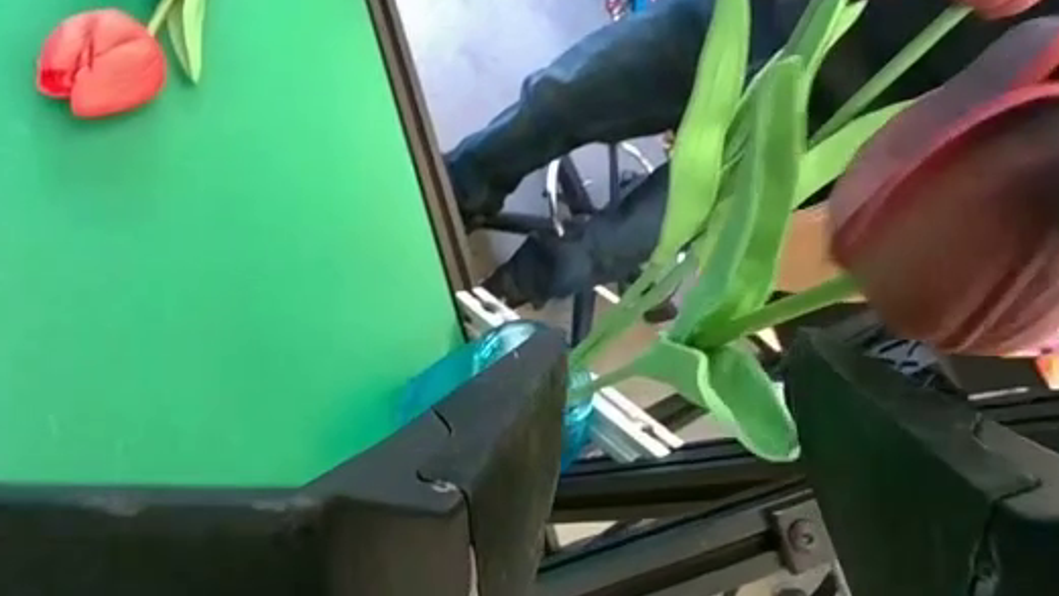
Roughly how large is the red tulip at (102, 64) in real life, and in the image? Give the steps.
True size ≈ 4.6 cm
Edge pixels: (73, 110), (133, 18)
Apparent size = √((133 − 73)² + (110 − 18)²) = 110 px
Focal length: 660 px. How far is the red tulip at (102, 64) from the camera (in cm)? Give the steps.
Depth = focal length × true size / apparent size = 660 × 4.6 / 110 = 27.6 cm
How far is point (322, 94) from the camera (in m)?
0.356
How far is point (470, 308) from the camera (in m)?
0.372
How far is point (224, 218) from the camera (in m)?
0.299
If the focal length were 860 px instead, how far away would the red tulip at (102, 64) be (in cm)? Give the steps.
Depth = focal length × true size / apparent size = 860 × 4.6 / 110 = 36.0 cm
